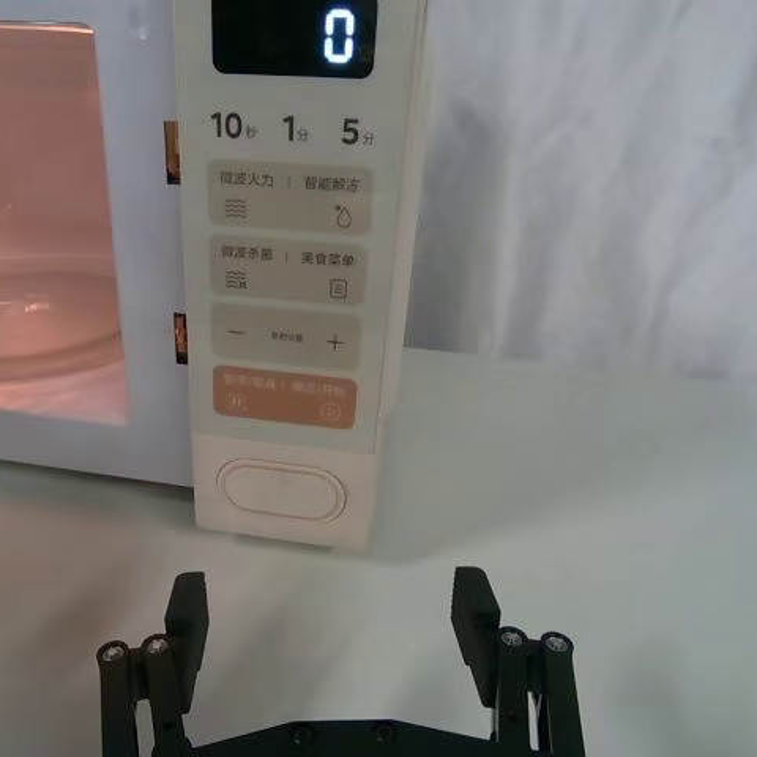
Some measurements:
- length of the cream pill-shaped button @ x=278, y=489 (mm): 57
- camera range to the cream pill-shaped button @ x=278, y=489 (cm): 27
